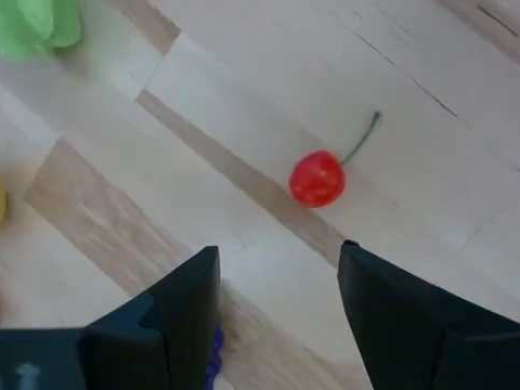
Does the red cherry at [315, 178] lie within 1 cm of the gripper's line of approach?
No.

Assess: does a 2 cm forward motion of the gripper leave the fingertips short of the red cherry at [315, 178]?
Yes.

